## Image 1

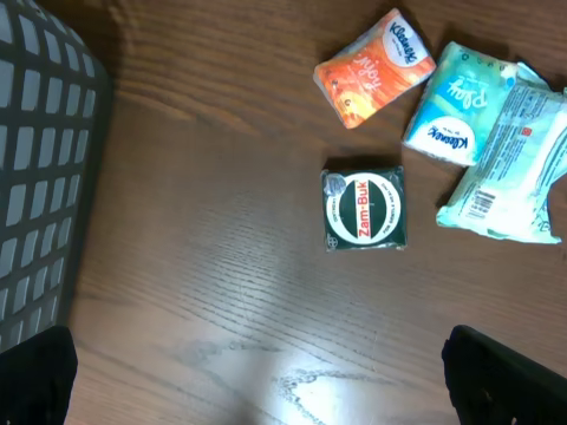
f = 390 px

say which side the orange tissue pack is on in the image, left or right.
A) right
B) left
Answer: A
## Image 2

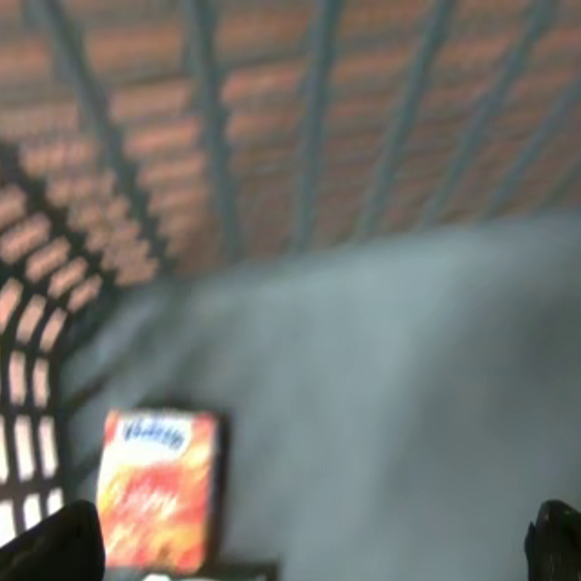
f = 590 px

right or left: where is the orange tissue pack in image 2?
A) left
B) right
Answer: A
